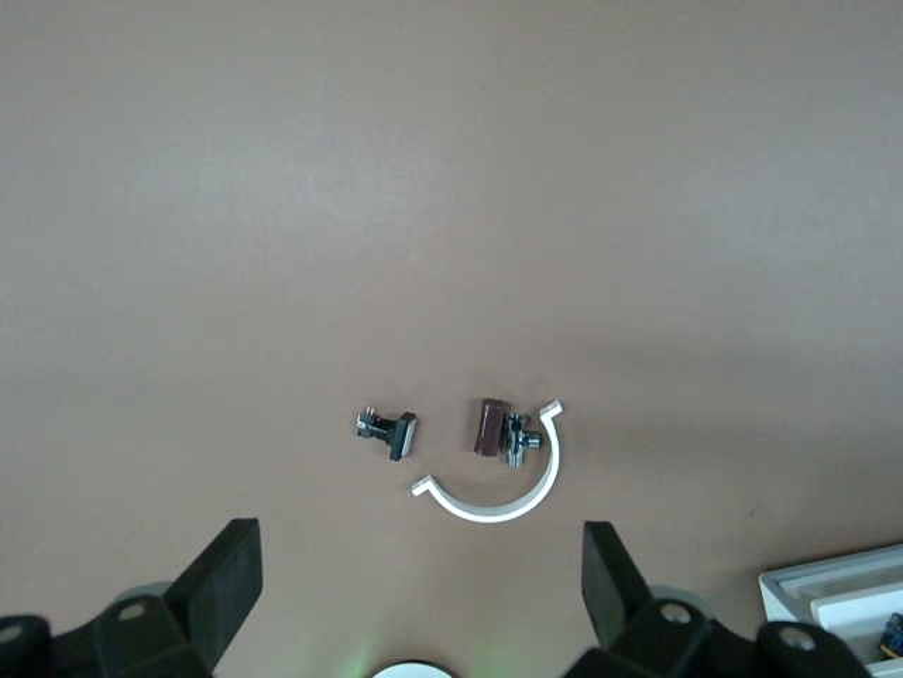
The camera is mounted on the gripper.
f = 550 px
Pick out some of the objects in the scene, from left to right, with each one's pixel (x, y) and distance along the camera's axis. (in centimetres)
- black metal connector: [397, 434], 61.5 cm
- brown cylindrical part: [488, 439], 61.0 cm
- white curved plastic part: [512, 510], 63.4 cm
- black metal connector: [518, 438], 61.9 cm
- white plastic tray: [851, 596], 56.1 cm

